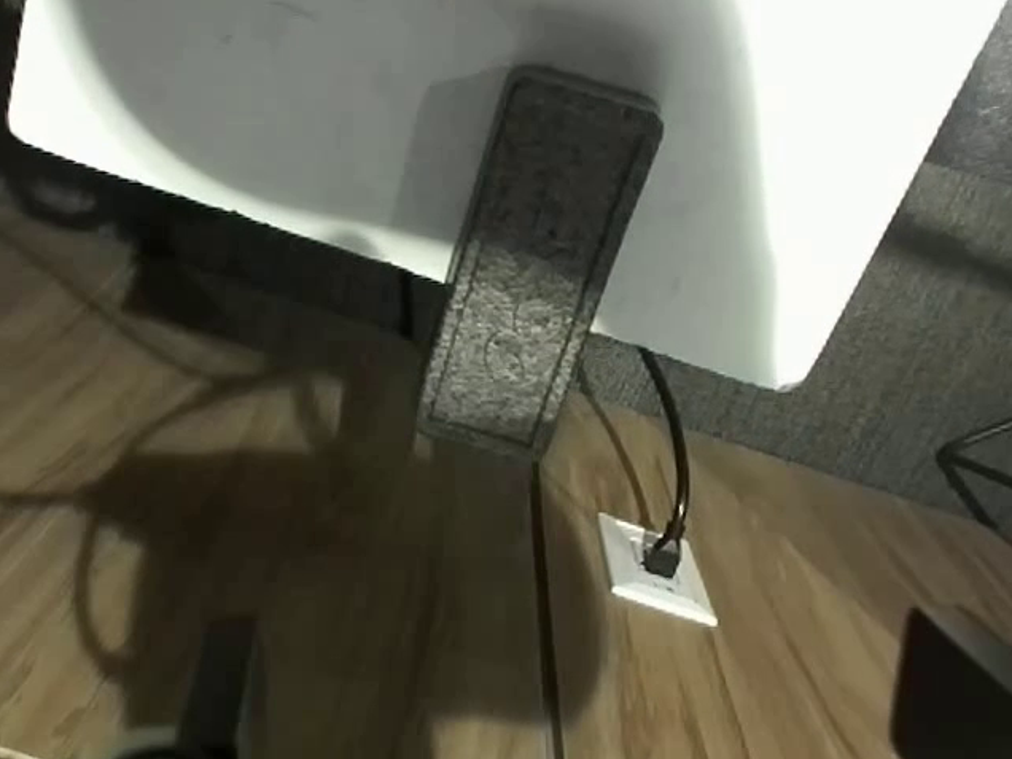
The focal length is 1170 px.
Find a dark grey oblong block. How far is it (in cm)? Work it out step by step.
Pixel: (579, 128)
Edge pixels: (478, 444), (592, 83)
Apparent span = sqrt((592 - 478)^2 + (444 - 83)^2) = 379 px
True span ≈ 12.9 cm
Distance = focal length * true span / apparent span = 1170 * 12.9 / 379 = 39.8 cm
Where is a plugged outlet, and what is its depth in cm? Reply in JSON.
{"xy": [672, 592], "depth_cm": 91.2}
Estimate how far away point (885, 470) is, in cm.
139.0
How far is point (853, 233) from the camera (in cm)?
39.0
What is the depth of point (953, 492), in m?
1.378
